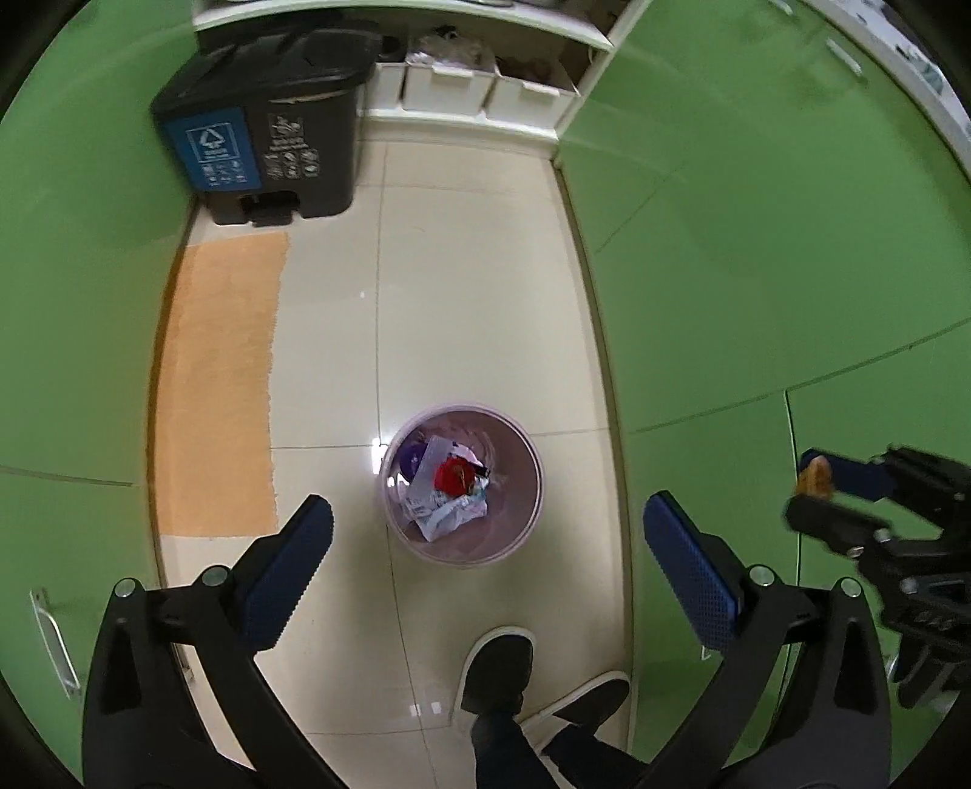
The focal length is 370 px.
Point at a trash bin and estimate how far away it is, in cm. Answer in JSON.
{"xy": [504, 448], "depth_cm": 53.3}
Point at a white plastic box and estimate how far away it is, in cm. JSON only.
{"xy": [524, 102], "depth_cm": 72.2}
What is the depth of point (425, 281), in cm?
71.8
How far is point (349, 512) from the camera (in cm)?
58.5
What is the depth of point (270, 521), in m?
0.54
